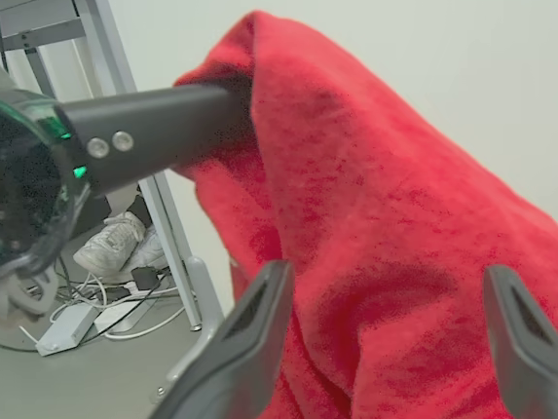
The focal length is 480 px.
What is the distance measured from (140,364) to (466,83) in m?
0.906

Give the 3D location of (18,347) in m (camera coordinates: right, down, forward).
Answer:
(-0.644, 0.351, 1.334)

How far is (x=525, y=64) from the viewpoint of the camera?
547 mm

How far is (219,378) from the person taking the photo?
0.078 metres

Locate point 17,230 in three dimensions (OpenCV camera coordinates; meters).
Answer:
(-0.054, 0.005, 0.114)

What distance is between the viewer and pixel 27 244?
11.5cm

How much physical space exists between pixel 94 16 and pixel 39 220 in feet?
2.984

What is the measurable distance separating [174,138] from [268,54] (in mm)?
33

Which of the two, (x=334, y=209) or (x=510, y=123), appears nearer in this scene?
(x=334, y=209)

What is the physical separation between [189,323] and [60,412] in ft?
1.065

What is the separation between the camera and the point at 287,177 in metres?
0.121

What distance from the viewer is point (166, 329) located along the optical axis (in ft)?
4.070

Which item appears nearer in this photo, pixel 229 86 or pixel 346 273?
pixel 346 273

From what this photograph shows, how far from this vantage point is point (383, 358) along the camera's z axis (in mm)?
107

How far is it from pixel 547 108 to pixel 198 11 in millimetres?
512

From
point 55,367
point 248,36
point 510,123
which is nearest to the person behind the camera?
point 248,36

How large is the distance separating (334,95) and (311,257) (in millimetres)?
40

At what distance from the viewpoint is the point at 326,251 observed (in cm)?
11.6

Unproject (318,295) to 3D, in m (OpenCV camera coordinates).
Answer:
(0.009, 0.021, 0.115)

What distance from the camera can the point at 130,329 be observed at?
4.219ft

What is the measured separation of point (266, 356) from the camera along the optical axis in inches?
3.42

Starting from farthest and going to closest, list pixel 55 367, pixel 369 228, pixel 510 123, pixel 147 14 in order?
pixel 55 367, pixel 147 14, pixel 510 123, pixel 369 228

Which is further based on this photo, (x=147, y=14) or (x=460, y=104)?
(x=147, y=14)
